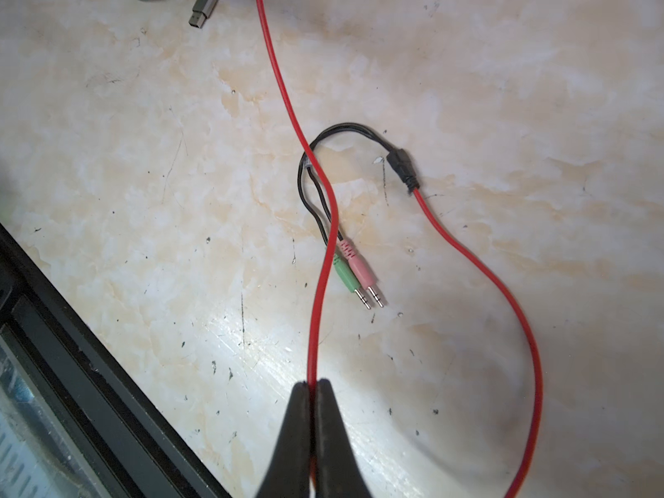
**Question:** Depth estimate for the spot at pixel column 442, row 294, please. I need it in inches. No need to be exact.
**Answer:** Estimated at 7 inches.

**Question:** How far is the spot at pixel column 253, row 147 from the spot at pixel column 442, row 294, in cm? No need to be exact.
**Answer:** That's roughly 18 centimetres.

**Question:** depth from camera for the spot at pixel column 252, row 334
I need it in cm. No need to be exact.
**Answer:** Roughly 20 centimetres from the viewpoint.

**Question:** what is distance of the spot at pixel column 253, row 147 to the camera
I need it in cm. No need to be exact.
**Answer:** It's roughly 22 centimetres from the lens.

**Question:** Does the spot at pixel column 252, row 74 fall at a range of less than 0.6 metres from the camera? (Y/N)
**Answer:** Y

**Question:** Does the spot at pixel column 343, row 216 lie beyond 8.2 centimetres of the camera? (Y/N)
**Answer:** Y

